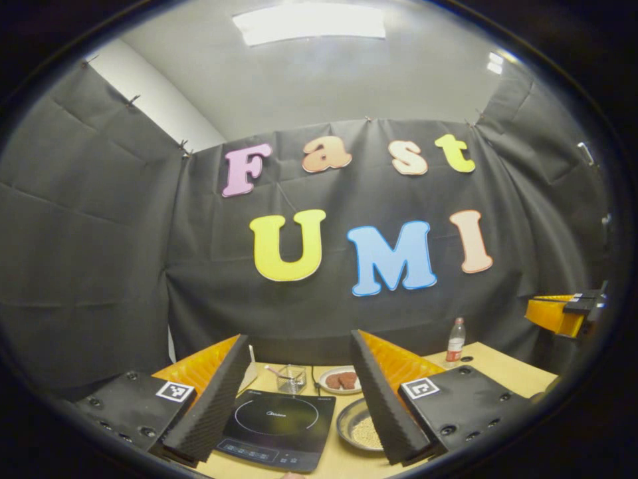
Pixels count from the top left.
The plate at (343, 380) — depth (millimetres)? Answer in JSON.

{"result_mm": 604}

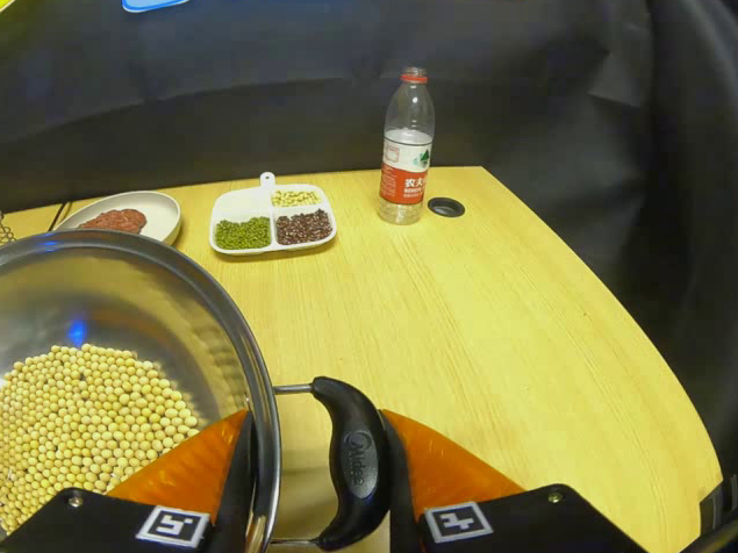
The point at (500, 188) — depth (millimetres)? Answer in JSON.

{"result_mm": 589}

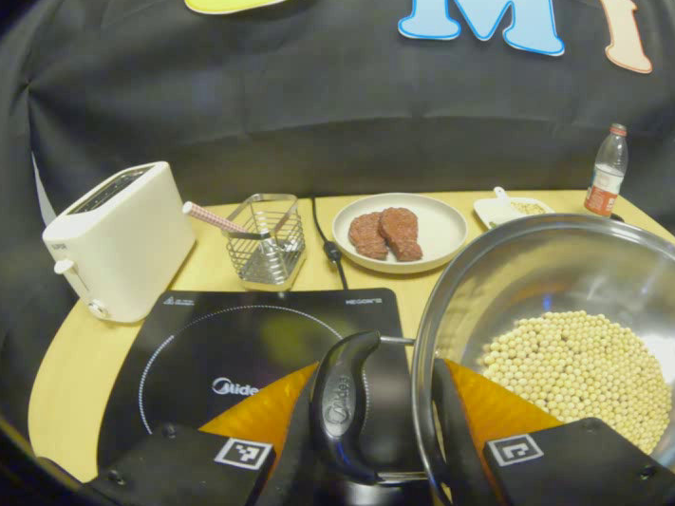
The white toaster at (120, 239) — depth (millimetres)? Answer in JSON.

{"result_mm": 313}

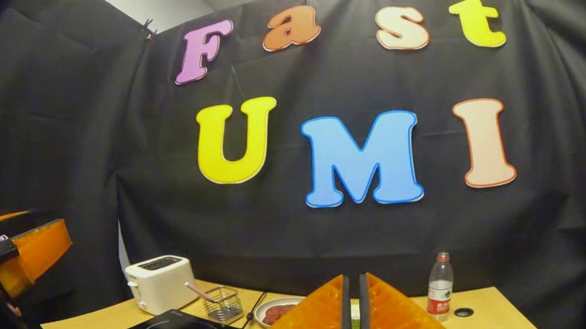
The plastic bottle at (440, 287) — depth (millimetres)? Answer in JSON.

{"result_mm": 488}

